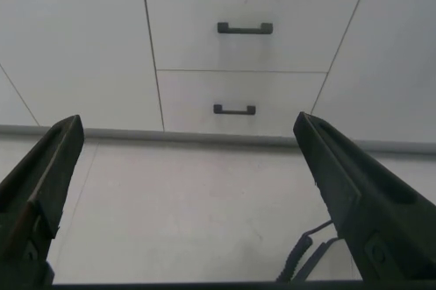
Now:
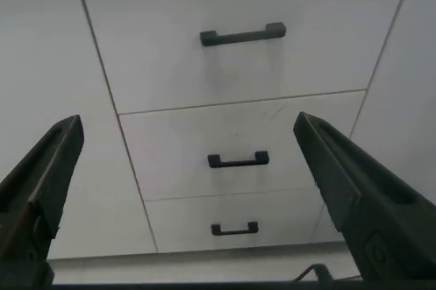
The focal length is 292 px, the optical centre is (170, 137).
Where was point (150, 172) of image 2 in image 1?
[165, 36]
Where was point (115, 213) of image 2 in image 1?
[132, 82]
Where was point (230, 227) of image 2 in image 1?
[231, 109]
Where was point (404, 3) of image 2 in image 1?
out of view
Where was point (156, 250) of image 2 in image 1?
[165, 128]
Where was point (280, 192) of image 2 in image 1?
[279, 72]
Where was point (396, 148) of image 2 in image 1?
[392, 32]
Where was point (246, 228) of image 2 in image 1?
[246, 112]
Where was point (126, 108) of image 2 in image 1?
out of view
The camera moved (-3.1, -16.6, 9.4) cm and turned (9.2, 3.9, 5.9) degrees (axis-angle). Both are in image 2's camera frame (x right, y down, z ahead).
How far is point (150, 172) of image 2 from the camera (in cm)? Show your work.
Same point in image 1: (165, 36)
Lens distortion: small
With the camera's turn undone = (165, 36) rotated by (-9.2, -3.9, -5.9) degrees = (138, 88)
Parallax in y = 88 − 172 = -84 px
Pixels from centre = 88 − 137 = -49 px
Depth = (focal length × move down − pixels from centre × move ahead) ÷ parallax = (292 × (-16.6) − (-49) × 9.4) ÷ (-84) = (-4847.2 − (-460.6)) ÷ (-84) = -4386.6 ÷ (-84) = 52.2 cm
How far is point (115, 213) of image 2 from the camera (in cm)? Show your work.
Same point in image 1: (132, 82)
Lens distortion: small
With the camera's turn undone = (132, 82) rotated by (-9.2, -3.9, -5.9) degrees = (109, 134)
Parallax in y = 134 − 213 = -79 px
Pixels from centre = 134 − 137 = -3 px
Depth = (focal length × move down − pixels from centre × move ahead) ÷ parallax = (292 × (-16.6) − (-3) × 9.4) ÷ (-79) = (-4847.2 − (-28.2)) ÷ (-79) = -4819 ÷ (-79) = 61.0 cm
